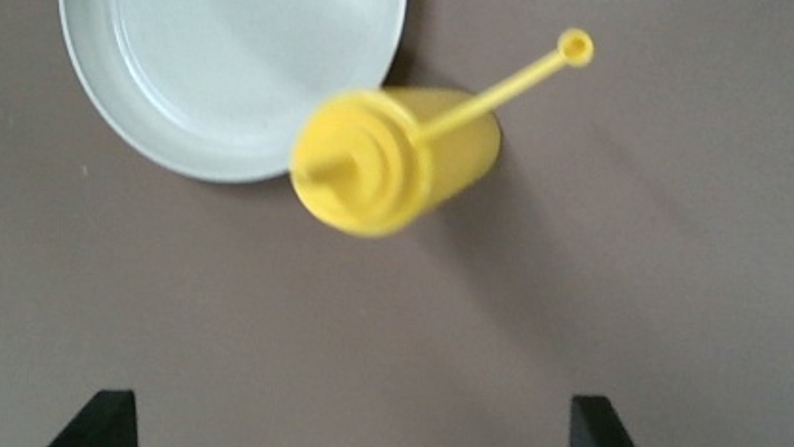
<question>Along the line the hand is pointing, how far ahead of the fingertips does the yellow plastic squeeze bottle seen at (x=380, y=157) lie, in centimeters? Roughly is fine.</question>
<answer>6 cm.</answer>
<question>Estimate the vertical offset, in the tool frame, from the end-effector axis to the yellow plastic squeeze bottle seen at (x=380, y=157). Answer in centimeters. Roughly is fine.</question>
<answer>Up by 5 cm.</answer>
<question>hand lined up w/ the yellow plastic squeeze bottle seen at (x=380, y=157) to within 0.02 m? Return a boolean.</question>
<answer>False</answer>
